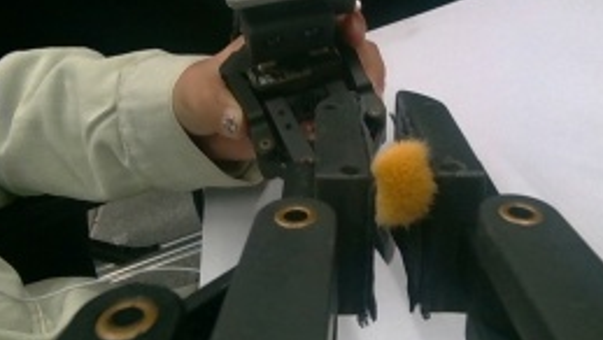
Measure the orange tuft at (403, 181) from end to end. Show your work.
Real span ≈ 1.3 cm
Edge pixels: (400, 141), (408, 225)
Span in pixels = √((408 − 400)² + (225 − 141)²) = 84 px
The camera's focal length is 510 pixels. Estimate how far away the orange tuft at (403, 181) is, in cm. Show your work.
Depth = focal length × real span ÷ span in pixels = 510 × 1.3 ÷ 84 = 7.9 cm
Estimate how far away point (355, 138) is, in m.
0.087
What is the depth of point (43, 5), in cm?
83.3
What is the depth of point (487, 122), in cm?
36.1
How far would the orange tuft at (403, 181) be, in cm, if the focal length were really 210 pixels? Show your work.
Depth = focal length × real span ÷ span in pixels = 210 × 1.3 ÷ 84 = 3.2 cm
